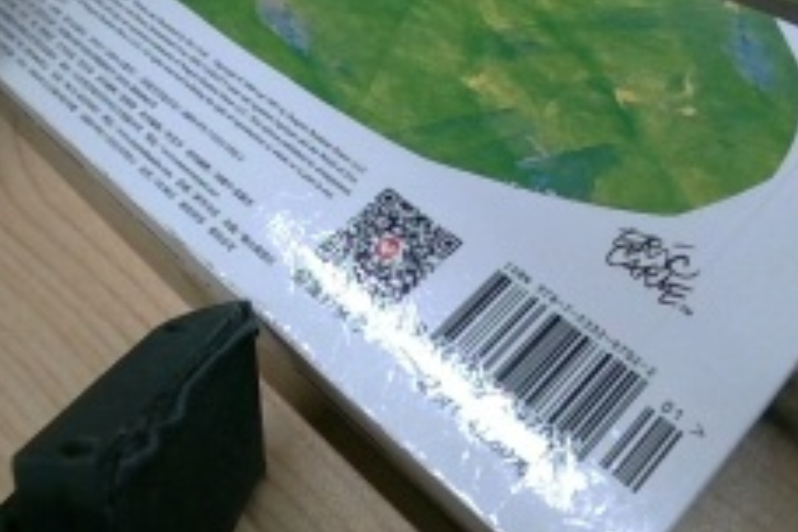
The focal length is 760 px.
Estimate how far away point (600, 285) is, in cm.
9.1
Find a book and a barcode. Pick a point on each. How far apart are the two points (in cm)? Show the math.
Book: pixel (537, 124), depth ~ 10.3 cm
Barcode: pixel (568, 383), depth ~ 8.5 cm
Difference in the image plane ~ 3.3 cm
Depth difference = 10.3 - 8.5 = 1.8 cm
Distance = sqrt(difference in the image plane**2 + depth difference**2) = sqrt(3.3**2 + 1.8**2) = 3.8 cm
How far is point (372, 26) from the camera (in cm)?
11.9
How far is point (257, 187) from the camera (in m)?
0.102
